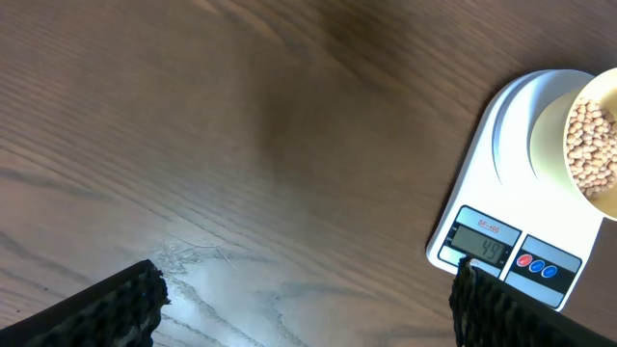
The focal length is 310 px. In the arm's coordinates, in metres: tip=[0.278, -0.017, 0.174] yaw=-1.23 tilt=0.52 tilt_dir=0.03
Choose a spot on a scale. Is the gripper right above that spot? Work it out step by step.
Scale: pixel (513, 223)
Where the gripper would land: (273, 220)
Offset right in the image ≈ 0.218 m
Offset up in the image ≈ -0.002 m
Image right, in the arm's axes = (cos(yaw), sin(yaw)) = (cos(-1.23), sin(-1.23)) = (0.334, -0.942)
Image up, in the arm's axes = (-sin(yaw), cos(yaw)) = (0.942, 0.334)
Move = offset right × image right + offset up × image up = 0.218 × (0.334, -0.942) + (-0.002) × (0.942, 0.334) = (0.071, -0.206) m
Goal = tip + move = (0.278, -0.017) + (0.071, -0.206) = (0.349, -0.223) m
Distance to move = √(0.071² + (-0.206)²) = 0.218 m
Lined up (within 0.02 m)? 0.218 ≥ 0.02, so no
